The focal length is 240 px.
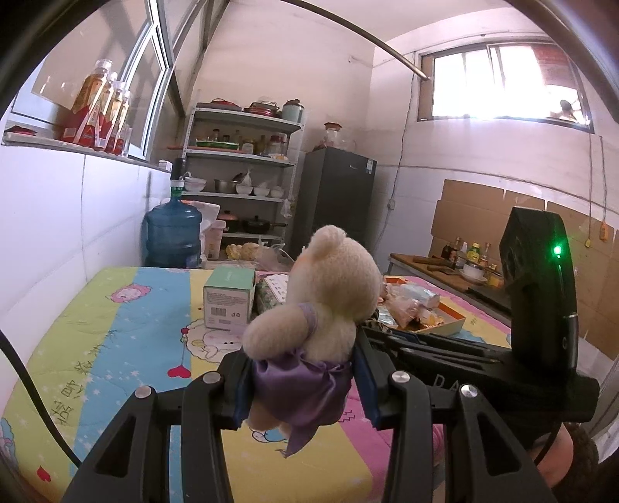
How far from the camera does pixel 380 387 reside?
0.07m

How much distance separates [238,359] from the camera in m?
0.09

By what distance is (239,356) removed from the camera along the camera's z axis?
0.09m

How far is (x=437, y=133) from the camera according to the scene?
1584mm

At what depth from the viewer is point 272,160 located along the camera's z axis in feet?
6.26

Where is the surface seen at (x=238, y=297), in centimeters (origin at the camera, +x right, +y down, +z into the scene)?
(-9.0, 3.6, 29.9)

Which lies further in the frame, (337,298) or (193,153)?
(193,153)

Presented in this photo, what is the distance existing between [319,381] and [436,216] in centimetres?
196.1

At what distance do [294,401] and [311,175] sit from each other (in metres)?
2.23

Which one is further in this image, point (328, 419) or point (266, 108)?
point (266, 108)

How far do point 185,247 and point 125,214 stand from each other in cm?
37.3

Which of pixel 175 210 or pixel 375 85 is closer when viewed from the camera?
pixel 175 210

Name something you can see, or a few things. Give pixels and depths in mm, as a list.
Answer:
- mint green box (228, 296): 297 mm
- cream teddy bear (329, 279): 95 mm

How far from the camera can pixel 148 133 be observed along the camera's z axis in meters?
0.84

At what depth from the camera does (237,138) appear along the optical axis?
196.4cm

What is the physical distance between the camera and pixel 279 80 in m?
1.89

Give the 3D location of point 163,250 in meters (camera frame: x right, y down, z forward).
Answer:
(-0.618, -0.087, 0.889)

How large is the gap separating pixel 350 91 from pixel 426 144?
4.148ft
